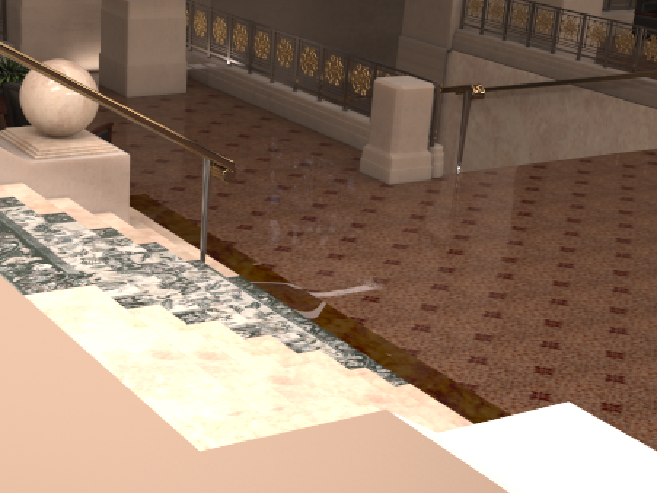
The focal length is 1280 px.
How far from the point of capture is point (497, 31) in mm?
17860

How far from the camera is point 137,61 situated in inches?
533

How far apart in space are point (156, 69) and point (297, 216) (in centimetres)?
428

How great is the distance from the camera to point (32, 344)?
4897 mm

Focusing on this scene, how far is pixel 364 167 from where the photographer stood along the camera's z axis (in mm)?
11320

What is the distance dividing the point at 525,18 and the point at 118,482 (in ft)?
43.8

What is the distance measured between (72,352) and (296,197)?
5743 millimetres

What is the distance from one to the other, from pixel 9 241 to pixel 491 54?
458 inches

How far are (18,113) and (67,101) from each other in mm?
1885

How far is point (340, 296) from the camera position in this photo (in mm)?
8423

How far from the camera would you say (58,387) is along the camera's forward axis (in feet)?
14.9

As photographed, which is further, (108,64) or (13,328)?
(108,64)

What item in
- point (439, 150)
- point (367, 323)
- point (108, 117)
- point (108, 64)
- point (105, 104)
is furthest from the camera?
point (108, 64)

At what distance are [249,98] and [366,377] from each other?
24.8ft

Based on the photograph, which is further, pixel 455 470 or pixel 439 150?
pixel 439 150

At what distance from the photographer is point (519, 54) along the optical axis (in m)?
16.5

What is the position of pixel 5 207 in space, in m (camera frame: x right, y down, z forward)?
(-1.76, -0.21, 6.98)

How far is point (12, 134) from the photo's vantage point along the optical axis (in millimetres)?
8401

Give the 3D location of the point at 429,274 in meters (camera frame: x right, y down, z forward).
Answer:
(0.69, 0.20, 8.95)

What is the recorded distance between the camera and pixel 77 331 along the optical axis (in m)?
5.06

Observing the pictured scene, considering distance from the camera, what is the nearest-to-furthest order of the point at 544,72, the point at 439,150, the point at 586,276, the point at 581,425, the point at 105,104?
the point at 581,425 < the point at 105,104 < the point at 586,276 < the point at 439,150 < the point at 544,72

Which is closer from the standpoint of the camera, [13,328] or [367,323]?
[13,328]

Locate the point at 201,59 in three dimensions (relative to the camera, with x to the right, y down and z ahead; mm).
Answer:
(-1407, -2040, 14469)
